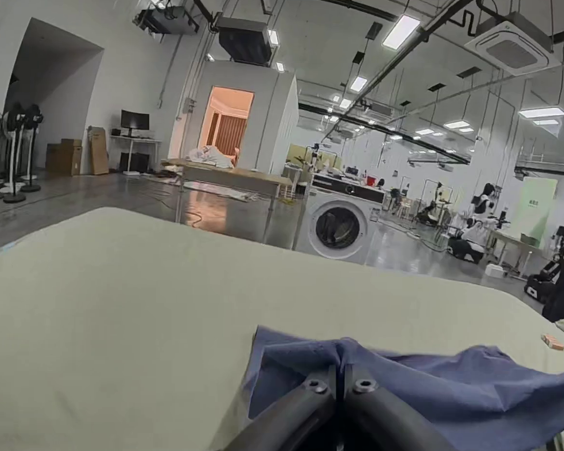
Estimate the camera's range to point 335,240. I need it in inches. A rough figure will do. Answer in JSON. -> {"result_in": 88}
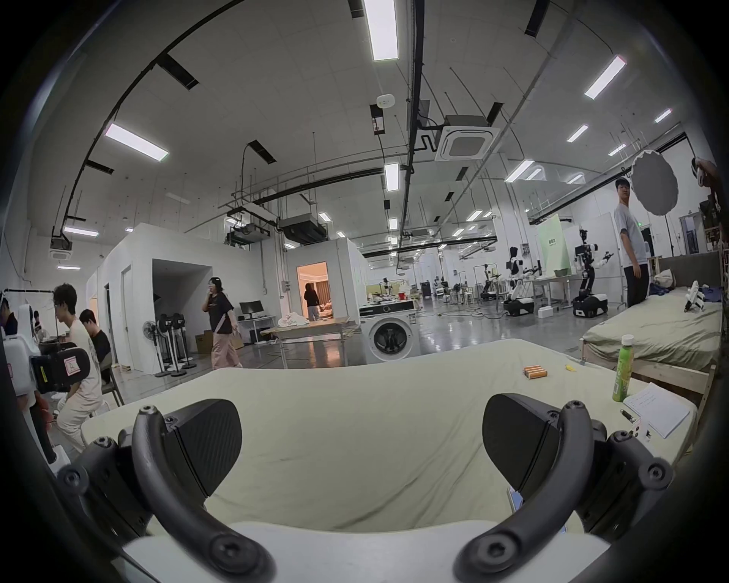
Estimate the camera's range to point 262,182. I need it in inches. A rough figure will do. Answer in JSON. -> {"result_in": 245}
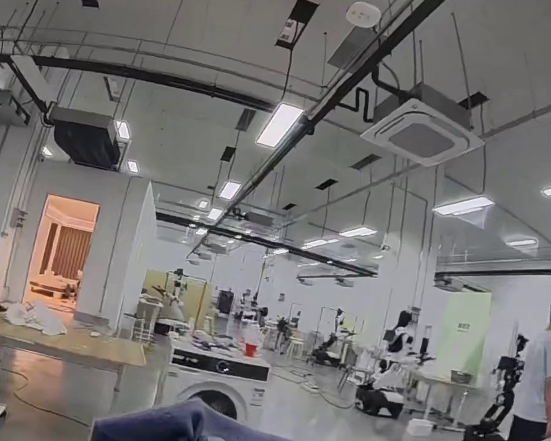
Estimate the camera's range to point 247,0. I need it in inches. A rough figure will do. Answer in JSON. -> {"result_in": 185}
